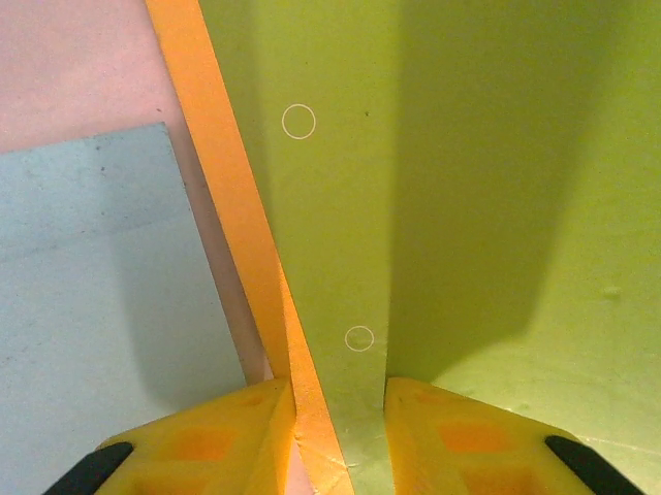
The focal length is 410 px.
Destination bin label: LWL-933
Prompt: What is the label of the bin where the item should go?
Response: The destination bin is labelled LWL-933.

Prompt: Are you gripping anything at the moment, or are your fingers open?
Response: My yellow fingers are apart and don't appear to be gripping anything, with flat coloured sheets in view beyond them.

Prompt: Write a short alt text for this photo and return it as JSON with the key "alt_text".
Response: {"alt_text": "Yellow gripper fingers in front of overlapping green, orange, light blue and pink sheets"}

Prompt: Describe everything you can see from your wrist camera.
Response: I see flat, paper-like surfaces in several colours: a large green area on the right, an orange strip running diagonally, a light blue sheet on the left and some pink at the upper left. Soft shadows fall across the green and blue areas. My two yellow fingers with dark parts near their outer ends reach in from the bottom edge.

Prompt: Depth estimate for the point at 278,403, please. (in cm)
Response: 7.8 cm

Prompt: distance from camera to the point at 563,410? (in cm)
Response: 9.7 cm

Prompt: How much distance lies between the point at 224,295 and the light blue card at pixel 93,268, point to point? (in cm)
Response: 2.5 cm

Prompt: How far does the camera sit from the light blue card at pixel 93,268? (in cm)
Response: 7.4 cm

